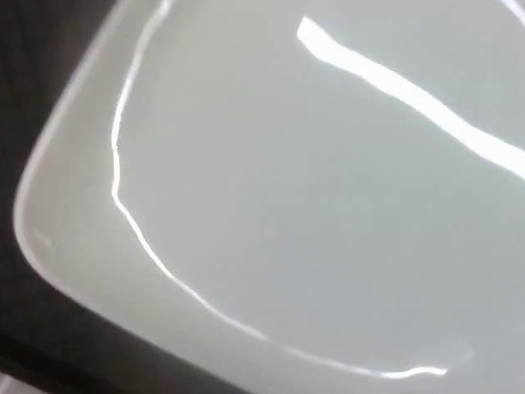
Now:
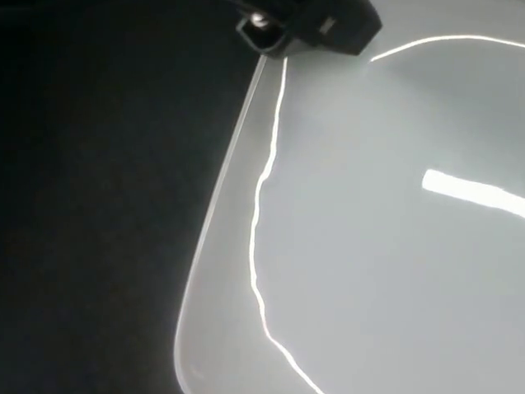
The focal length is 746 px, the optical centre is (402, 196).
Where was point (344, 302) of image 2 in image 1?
[216, 188]
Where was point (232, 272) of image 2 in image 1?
[100, 128]
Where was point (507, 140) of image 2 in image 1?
[424, 62]
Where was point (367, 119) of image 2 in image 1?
[284, 0]
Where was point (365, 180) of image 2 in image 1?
[268, 65]
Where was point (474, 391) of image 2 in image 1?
[328, 304]
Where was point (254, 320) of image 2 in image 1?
[114, 184]
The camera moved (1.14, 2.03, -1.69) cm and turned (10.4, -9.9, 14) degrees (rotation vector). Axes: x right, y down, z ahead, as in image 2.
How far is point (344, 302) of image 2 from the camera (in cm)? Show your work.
In image 1: (216, 188)
Lens distortion: small
With the camera's turn undone = (216, 188) rotated by (-10.4, 9.9, -14) degrees = (365, 352)
Parallax in y = 352 - 302 = 50 px
Pixels from centre = 352 - 196 = 156 px
Depth = (focal length · move down - pixels from centre · move ahead) / parallax = (746 · 2.03 - 156 · (-1.69)) / 50 = (1514.38 - (-263.64)) / 50 = 1778.02 / 50 = 35.6 cm
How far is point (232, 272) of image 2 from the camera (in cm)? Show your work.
In image 1: (100, 128)
Lens distortion: small
With the camera's turn undone = (100, 128) rotated by (-10.4, 9.9, -14) degrees = (248, 319)
Parallax in y = 319 - 272 = 47 px
Pixels from centre = 319 - 196 = 123 px
Depth = (focal length · move down - pixels from centre · move ahead) / parallax = (746 · 2.03 - 123 · (-1.69)) / 47 = (1514.38 - (-207.87)) / 47 = 1722.25 / 47 = 36.6 cm
